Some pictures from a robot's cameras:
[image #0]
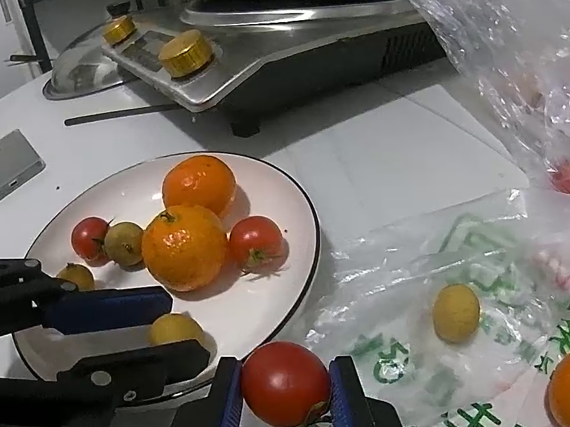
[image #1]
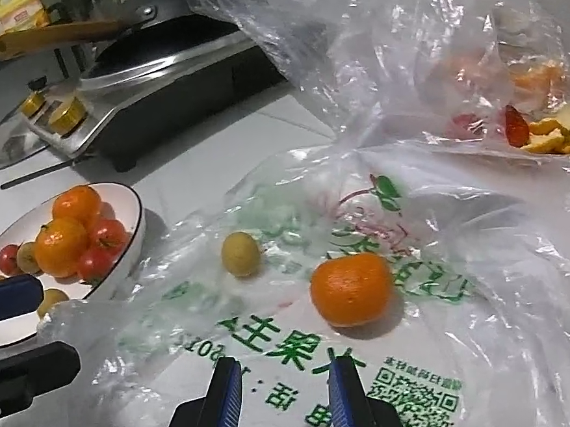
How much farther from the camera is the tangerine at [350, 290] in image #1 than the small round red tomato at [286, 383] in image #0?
7.4 centimetres

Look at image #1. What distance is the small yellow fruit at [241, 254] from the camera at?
23.5 centimetres

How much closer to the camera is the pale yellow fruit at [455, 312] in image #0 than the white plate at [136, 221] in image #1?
10.3 centimetres

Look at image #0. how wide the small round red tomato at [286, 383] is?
2.8 centimetres

